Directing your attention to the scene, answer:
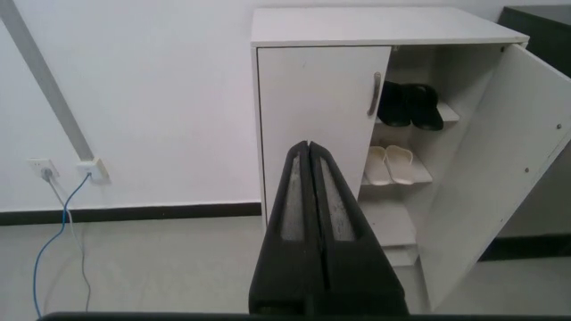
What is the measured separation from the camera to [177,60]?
0.74 metres

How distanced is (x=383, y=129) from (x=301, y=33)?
1.669 ft

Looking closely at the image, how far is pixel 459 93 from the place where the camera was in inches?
26.64

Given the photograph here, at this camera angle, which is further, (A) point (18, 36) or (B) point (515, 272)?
(B) point (515, 272)

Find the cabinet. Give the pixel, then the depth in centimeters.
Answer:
[384,26], 55.0 centimeters

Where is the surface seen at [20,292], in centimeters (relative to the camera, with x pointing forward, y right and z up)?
(91.1, -81.6, -39.7)

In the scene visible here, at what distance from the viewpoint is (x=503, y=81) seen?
543mm

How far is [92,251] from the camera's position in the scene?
3.310 feet

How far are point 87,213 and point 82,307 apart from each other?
339 millimetres

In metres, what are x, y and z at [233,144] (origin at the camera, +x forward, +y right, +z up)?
(0.914, -0.156, 0.064)

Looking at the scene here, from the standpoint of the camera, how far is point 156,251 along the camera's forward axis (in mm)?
1007

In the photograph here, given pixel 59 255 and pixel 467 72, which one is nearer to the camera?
pixel 467 72

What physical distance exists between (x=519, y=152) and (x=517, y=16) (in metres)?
0.38

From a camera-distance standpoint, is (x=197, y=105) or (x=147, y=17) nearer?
(x=147, y=17)

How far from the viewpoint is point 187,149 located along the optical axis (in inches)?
36.06

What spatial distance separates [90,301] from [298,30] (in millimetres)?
972

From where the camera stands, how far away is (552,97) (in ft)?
1.48

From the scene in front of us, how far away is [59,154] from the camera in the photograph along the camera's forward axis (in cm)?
90.1
